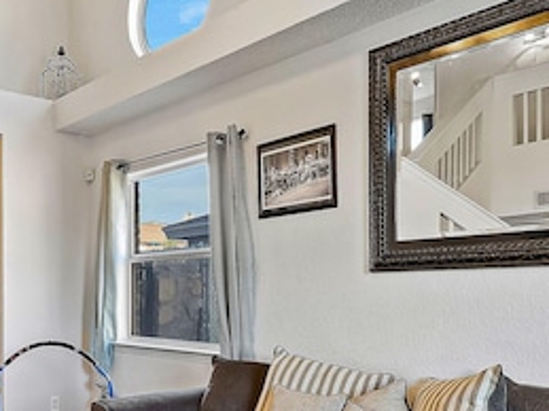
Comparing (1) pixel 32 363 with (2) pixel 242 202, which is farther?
(1) pixel 32 363

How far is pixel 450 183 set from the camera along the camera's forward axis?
2920 millimetres

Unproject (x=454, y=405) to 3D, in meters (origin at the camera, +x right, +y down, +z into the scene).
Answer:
(0.62, 0.72, 2.35)

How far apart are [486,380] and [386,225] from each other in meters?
0.93

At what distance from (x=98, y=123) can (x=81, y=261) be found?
1.07m

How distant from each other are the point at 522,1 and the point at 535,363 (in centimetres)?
140

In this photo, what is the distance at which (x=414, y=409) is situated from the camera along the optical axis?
2.51m

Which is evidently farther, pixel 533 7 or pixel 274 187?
pixel 274 187

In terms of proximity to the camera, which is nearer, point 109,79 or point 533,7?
point 533,7

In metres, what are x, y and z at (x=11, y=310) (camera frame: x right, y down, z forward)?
(-1.91, 0.75, 4.30)

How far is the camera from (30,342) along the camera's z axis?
4372mm

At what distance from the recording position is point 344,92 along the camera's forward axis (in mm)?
3376

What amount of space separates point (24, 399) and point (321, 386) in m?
2.56

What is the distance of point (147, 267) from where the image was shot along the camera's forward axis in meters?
4.52

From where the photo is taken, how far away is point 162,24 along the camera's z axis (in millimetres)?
4739

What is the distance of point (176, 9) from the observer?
4.63m

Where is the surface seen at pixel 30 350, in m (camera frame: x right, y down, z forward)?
(-1.80, 1.07, 4.37)

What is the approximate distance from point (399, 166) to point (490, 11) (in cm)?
69

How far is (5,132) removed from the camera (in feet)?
14.4

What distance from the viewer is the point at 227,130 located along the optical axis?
12.6ft

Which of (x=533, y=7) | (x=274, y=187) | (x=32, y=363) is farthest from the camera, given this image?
(x=32, y=363)

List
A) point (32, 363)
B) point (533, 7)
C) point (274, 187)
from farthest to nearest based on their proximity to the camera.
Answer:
point (32, 363)
point (274, 187)
point (533, 7)

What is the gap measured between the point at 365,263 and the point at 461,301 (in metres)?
0.50
